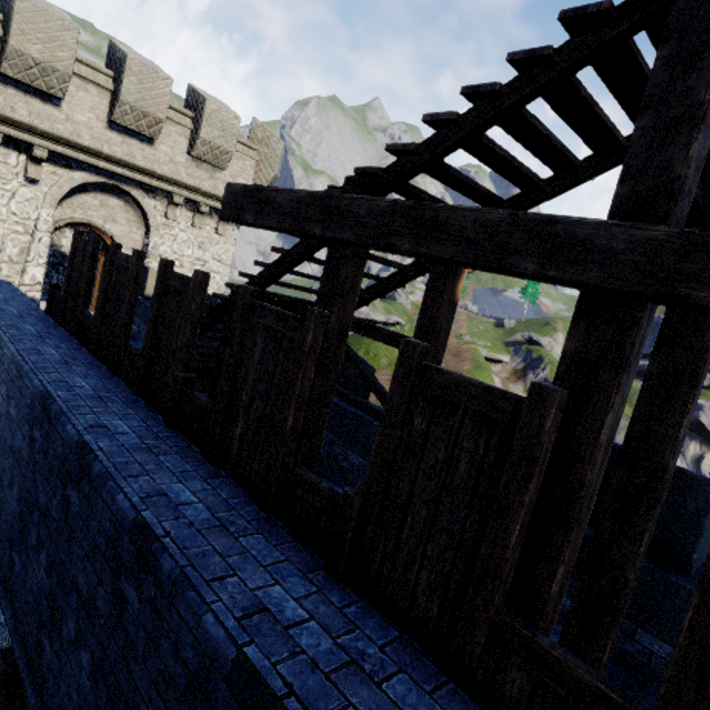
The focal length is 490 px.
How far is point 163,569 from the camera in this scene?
3.22 m

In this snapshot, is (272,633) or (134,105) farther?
(134,105)

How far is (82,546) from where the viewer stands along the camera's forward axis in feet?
14.3

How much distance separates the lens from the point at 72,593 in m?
4.41

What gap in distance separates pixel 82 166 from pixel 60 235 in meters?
8.89

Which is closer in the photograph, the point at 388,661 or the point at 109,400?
the point at 388,661

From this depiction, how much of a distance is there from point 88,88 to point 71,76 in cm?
80

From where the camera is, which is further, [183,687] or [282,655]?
[183,687]

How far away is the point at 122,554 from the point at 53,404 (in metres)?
2.45

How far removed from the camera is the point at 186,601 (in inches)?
117

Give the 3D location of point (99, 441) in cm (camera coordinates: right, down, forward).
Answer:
(-232, 80, 471)

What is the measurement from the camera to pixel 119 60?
1429 cm

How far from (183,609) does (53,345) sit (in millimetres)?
6092

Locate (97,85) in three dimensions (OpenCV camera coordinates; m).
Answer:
(-6.96, -7.37, 14.16)

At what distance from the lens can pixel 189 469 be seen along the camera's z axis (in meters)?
4.55

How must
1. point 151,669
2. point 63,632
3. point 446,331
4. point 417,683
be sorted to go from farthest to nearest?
1. point 446,331
2. point 63,632
3. point 151,669
4. point 417,683

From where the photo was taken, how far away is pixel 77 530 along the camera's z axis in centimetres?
448

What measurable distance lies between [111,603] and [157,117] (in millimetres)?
14861

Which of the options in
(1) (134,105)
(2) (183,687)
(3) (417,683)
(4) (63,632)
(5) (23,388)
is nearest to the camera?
(3) (417,683)

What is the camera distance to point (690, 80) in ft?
8.39

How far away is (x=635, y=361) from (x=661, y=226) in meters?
0.78

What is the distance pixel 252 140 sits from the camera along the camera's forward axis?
18.5m

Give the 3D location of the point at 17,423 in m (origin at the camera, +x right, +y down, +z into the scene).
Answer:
(-4.15, 0.85, 6.47)
